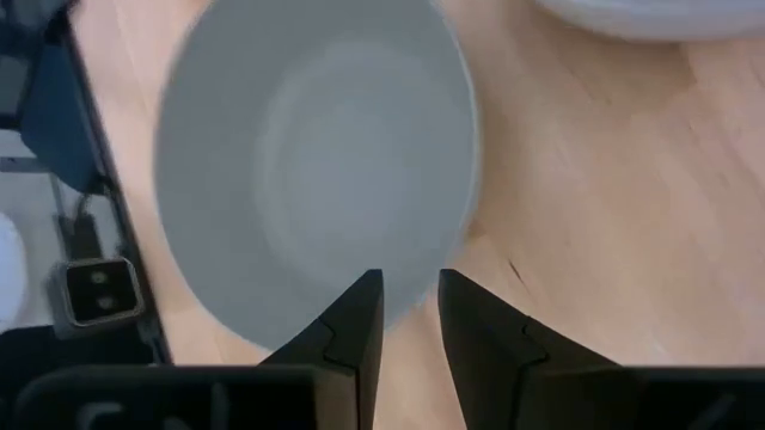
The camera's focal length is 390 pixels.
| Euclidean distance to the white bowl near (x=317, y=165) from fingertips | 119 mm |
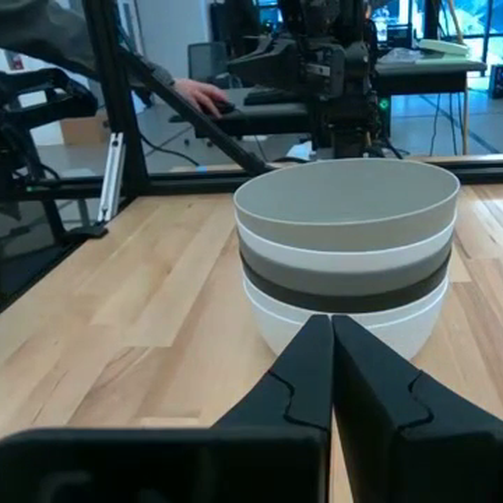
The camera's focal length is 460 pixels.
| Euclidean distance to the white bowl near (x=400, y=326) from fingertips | 192 mm |
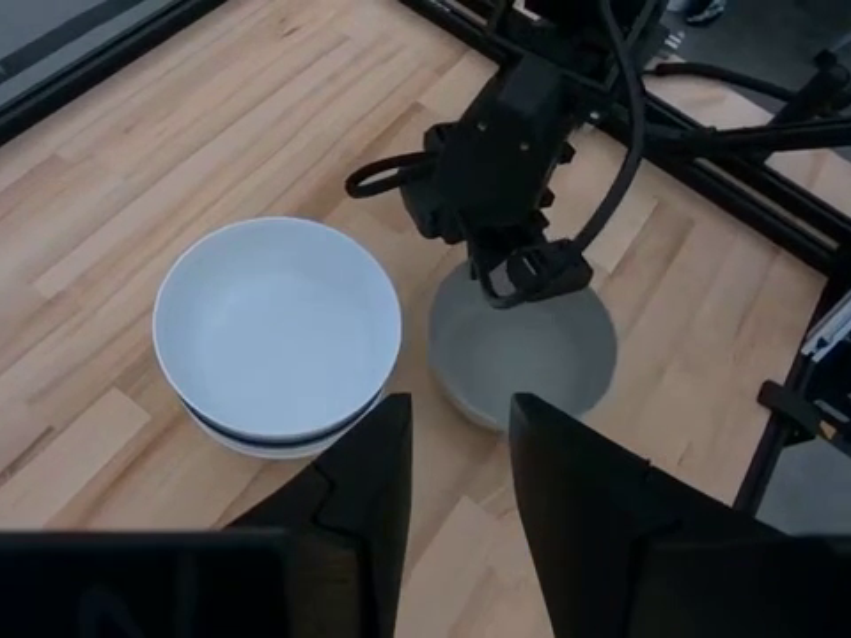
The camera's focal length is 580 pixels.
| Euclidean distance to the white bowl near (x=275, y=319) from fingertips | 312 mm |
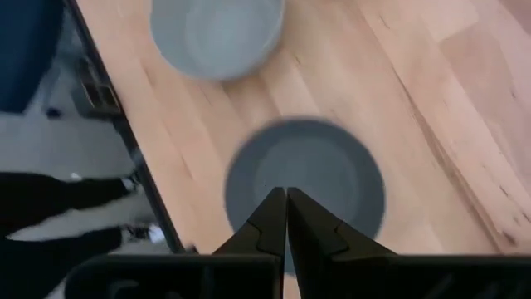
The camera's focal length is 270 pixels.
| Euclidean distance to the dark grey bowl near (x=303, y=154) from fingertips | 201 mm |
